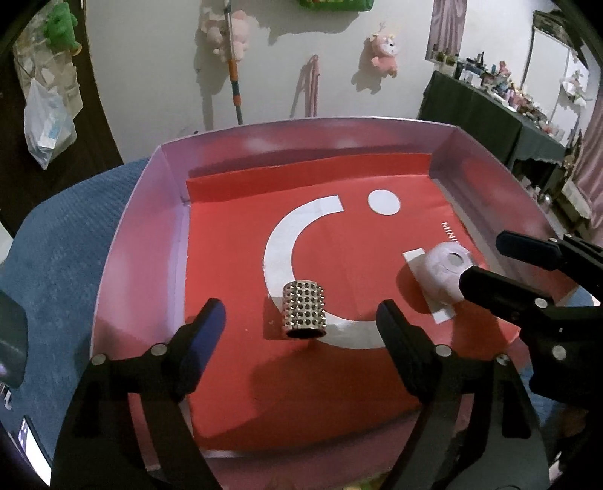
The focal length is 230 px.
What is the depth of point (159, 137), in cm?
97.0
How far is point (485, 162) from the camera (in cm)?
17.8
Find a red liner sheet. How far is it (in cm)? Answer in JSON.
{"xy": [233, 264], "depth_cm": 16.8}
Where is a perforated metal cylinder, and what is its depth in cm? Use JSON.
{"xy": [305, 315], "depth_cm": 12.0}
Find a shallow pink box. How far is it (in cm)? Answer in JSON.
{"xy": [124, 241], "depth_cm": 10.3}
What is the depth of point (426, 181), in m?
0.228
